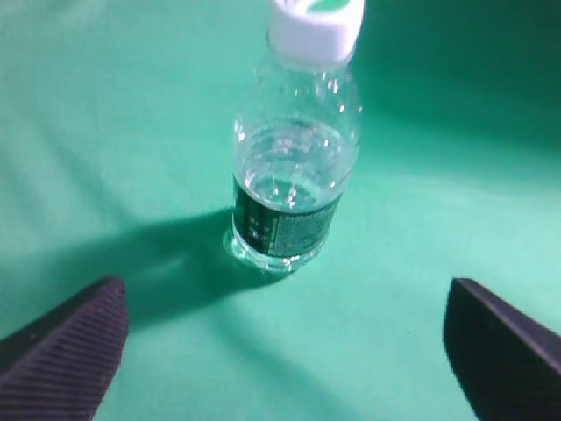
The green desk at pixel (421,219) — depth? Around 33.0 cm
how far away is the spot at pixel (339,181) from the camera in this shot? Around 22.3 cm
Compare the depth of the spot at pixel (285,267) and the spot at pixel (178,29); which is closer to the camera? The spot at pixel (285,267)
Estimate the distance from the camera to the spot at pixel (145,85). Around 38.2 cm
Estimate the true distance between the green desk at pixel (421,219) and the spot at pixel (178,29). Around 29.5 cm
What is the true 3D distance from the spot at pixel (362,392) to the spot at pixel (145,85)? Around 29.9 cm
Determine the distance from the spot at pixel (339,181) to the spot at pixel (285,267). Around 8.0 cm
